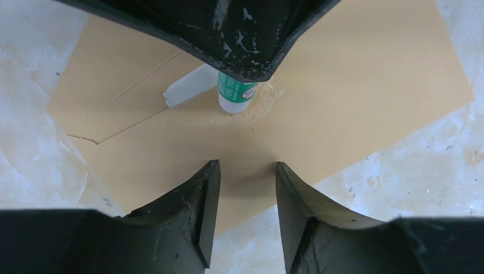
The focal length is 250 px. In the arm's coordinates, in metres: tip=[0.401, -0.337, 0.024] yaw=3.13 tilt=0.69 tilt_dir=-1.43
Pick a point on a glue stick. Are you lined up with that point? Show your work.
Glue stick: pixel (236, 91)
Spot straight below the gripper: (247, 166)
Offset right in the picture ≈ -0.002 m
Offset up in the picture ≈ 0.047 m
Picture right, in the arm's axes = (cos(yaw), sin(yaw)) = (cos(3.13), sin(3.13)) = (-1.000, 0.012)
Picture up, in the arm's axes = (-sin(yaw), cos(yaw)) = (-0.012, -1.000)
Move = offset right * picture right + offset up * picture up = -0.002 * (-1.000, 0.012) + 0.047 * (-0.012, -1.000) = (0.001, -0.047) m
New position = tip + move = (0.401, -0.337) + (0.001, -0.047) = (0.402, -0.384) m
Length of the move = sqrt(0.001^2 + (-0.047)^2) = 0.047 m
Lined up (within 0.02 m)? 0.047 >= 0.02, so no
